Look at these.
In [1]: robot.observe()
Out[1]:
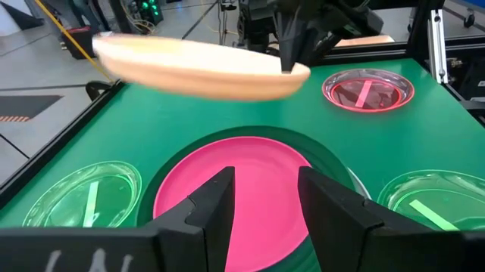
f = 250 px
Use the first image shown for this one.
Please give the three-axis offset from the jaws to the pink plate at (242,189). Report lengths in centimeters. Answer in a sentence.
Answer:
For the tool tip to get to the pink plate at (242,189), move it 1.3cm left, 11.1cm down and 17.5cm forward.
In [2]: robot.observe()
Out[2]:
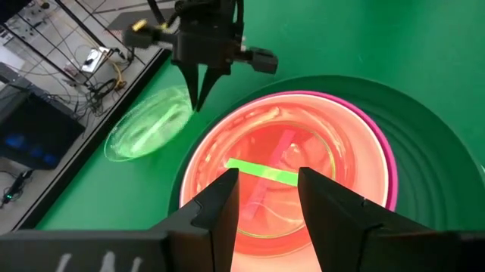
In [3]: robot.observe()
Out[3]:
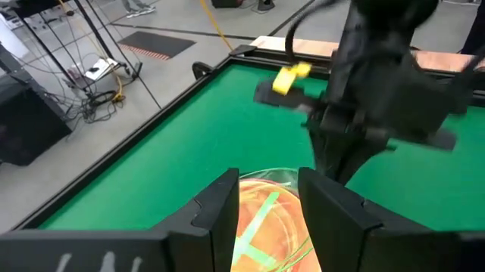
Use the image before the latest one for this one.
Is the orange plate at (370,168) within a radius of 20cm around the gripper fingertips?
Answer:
yes
